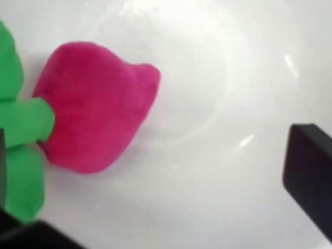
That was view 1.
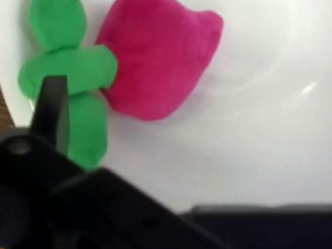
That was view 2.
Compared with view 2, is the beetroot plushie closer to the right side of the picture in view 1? no
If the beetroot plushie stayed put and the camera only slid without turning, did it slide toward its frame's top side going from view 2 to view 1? yes
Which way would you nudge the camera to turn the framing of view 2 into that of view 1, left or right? right
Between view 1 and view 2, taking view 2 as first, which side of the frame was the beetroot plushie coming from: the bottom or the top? the top
